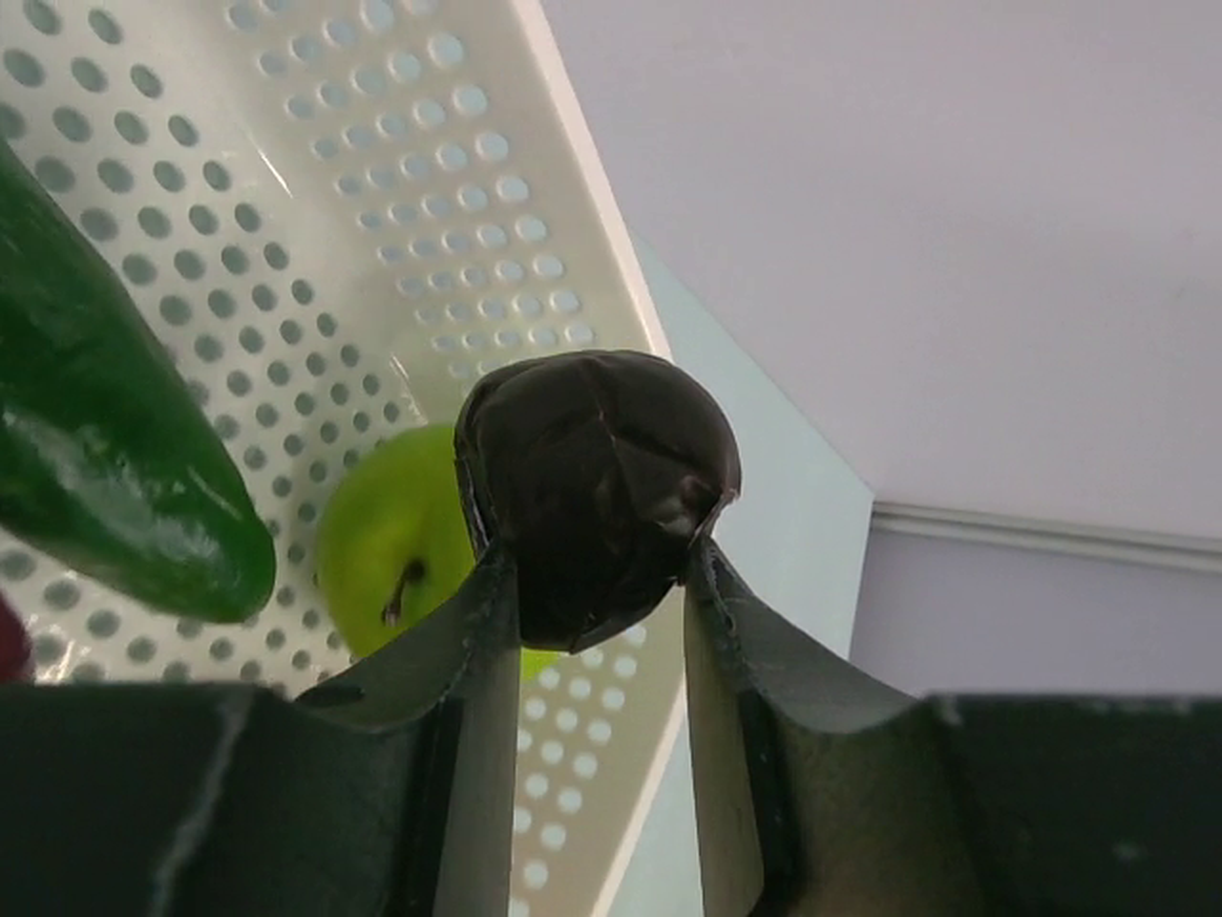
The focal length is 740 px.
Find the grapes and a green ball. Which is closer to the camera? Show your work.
Grapes: pixel (596, 488), depth ≈ 12.6 cm
Green ball: pixel (386, 541), depth ≈ 19.5 cm
Comparison: 12.6 < 19.5
Answer: grapes
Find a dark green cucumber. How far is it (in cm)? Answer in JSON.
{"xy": [105, 430], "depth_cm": 13.5}
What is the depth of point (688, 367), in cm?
41.6
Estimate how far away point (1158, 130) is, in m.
0.242
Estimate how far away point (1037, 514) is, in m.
0.772
